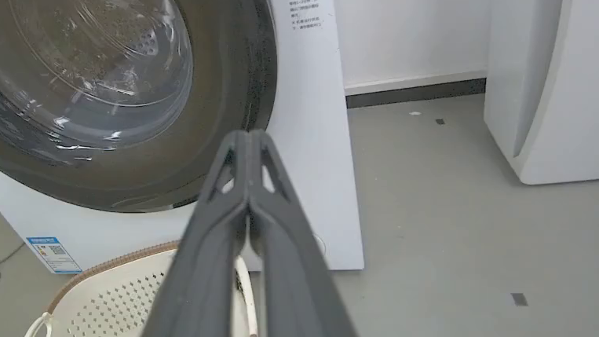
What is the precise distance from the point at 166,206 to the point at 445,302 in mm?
441

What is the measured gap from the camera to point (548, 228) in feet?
2.331

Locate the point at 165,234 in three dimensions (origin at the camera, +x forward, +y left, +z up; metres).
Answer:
(0.627, 0.220, -0.109)

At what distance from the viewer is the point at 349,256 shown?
64.6 cm

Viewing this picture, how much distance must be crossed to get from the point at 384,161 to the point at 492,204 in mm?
222

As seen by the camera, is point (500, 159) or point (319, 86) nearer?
point (319, 86)

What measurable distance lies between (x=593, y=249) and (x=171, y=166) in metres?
0.654

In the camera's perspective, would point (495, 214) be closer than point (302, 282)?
No

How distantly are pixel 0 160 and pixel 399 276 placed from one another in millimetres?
643

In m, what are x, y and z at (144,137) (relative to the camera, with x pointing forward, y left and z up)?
(0.502, 0.210, 0.041)

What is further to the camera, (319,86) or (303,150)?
(303,150)

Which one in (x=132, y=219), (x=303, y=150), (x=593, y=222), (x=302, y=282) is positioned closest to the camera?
(x=302, y=282)

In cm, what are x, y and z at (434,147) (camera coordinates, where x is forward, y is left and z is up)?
(90.1, -29.4, 5.0)

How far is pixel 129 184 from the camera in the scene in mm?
511

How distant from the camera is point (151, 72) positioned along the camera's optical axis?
476 millimetres

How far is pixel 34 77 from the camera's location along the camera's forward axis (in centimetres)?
48.6

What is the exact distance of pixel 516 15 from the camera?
0.640 metres

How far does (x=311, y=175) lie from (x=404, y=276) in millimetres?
272

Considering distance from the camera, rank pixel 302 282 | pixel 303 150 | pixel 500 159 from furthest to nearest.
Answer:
1. pixel 500 159
2. pixel 303 150
3. pixel 302 282

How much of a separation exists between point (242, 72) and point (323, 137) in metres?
0.145

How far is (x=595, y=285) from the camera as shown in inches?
24.78

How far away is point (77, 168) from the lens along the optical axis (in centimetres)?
51.1

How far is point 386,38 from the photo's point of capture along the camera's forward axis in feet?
3.020
